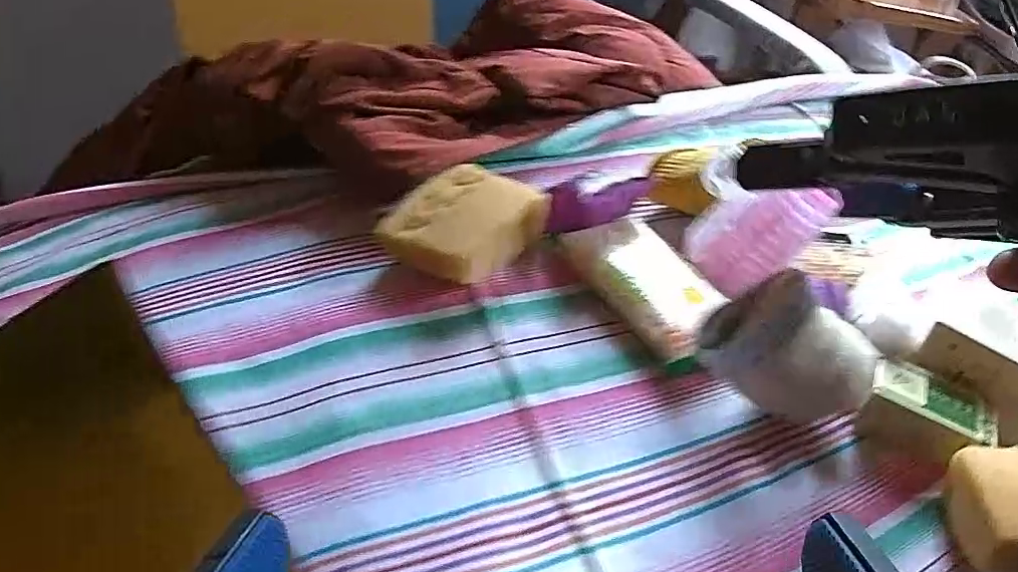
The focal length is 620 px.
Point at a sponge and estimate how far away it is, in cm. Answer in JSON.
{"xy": [460, 225], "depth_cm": 30.3}
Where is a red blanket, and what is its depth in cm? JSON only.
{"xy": [544, 57], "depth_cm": 42.7}
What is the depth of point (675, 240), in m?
0.36
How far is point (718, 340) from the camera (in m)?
0.24
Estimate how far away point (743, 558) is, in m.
0.22
